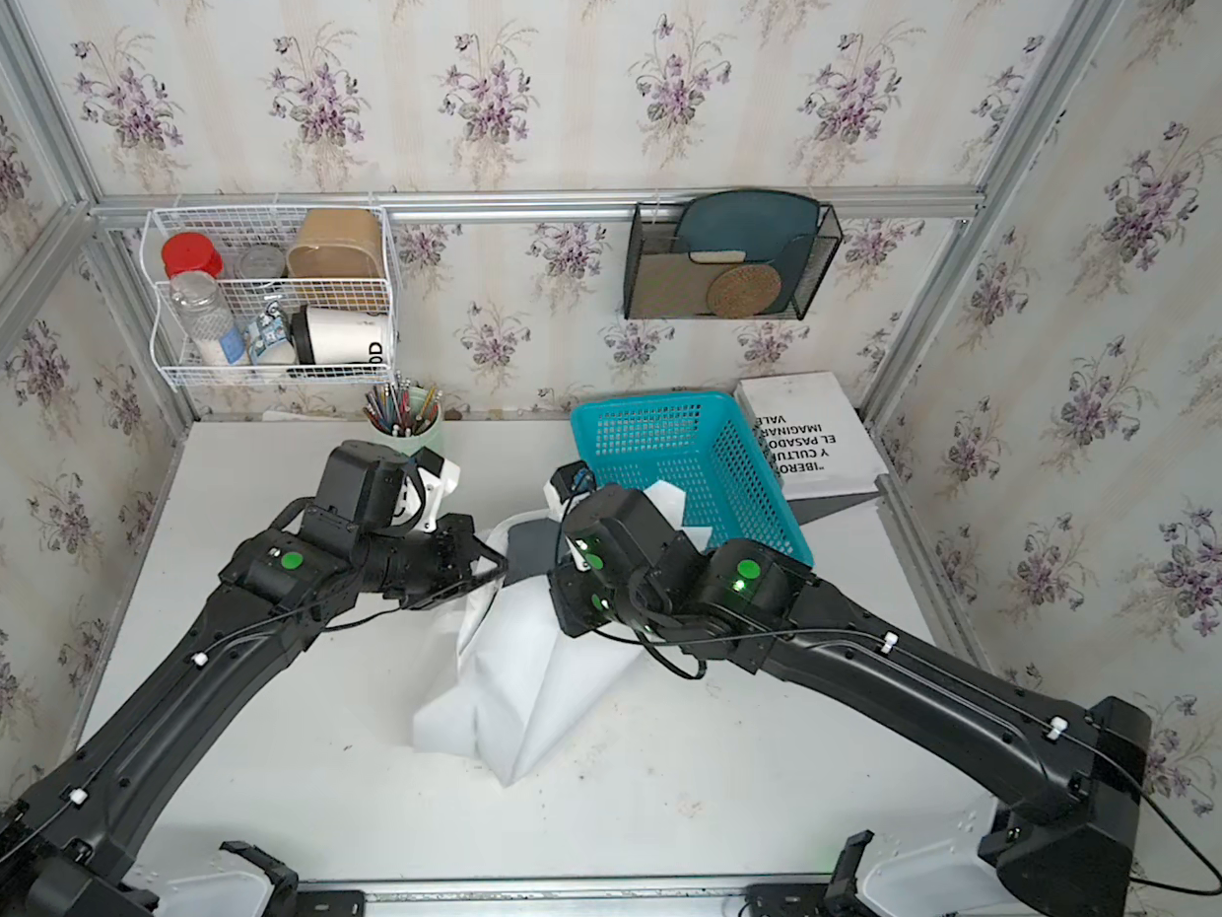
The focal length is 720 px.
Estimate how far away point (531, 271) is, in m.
1.08
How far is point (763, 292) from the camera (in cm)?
99.1
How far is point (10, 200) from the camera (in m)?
0.84
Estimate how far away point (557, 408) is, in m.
1.26
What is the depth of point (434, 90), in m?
0.89
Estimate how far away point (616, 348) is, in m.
1.18
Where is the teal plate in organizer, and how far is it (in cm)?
(755, 228), 94.5 cm
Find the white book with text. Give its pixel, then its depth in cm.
(817, 441), 108.7 cm
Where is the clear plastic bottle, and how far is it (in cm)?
(204, 321), 93.3 cm
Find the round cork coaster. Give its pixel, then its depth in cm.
(734, 291), 99.3 cm
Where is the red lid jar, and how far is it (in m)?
(184, 251), 0.940 m
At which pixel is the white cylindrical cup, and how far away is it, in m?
(318, 336), 0.938 m
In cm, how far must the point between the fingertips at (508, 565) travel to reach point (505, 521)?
4.7
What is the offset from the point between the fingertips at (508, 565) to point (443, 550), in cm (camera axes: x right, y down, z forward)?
-5.8, -2.3, -8.0
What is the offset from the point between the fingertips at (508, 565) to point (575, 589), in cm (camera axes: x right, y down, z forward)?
5.9, 1.1, -8.9
